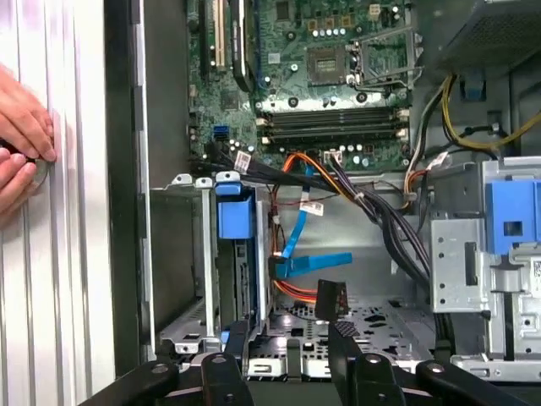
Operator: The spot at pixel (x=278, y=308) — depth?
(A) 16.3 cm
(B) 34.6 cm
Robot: B
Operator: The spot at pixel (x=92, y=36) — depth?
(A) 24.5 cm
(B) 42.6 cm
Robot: B
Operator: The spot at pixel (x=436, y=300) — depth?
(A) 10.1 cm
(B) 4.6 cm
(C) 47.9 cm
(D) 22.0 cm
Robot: D
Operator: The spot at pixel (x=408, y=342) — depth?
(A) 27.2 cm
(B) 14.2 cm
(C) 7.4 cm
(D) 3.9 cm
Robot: A
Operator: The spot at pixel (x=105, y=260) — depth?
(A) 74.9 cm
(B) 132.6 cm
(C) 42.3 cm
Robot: C
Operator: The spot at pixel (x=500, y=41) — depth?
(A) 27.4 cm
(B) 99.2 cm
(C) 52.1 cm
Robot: A
